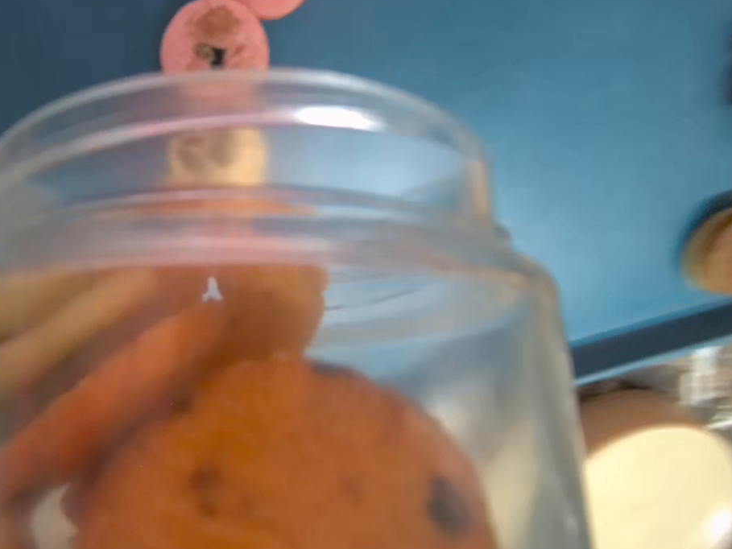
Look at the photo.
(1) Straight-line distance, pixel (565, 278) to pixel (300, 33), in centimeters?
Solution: Around 12.6 cm, point to point.
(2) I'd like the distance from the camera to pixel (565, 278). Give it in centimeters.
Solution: Its depth is about 21.9 cm.
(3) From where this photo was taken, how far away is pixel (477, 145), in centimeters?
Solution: It's about 18.9 cm away.
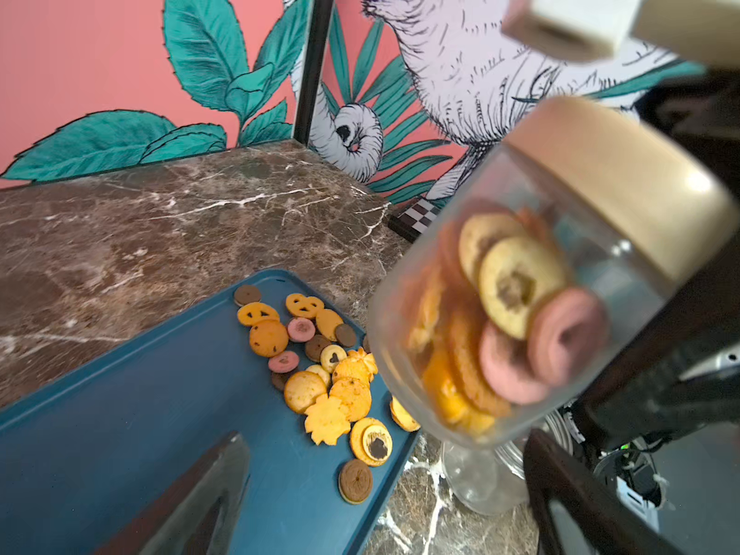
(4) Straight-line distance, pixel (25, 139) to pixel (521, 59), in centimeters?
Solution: Around 74.6 cm, point to point.
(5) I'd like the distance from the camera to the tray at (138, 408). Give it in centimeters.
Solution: Its depth is about 28.1 cm.
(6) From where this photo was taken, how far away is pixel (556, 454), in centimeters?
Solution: It's about 7.8 cm away.
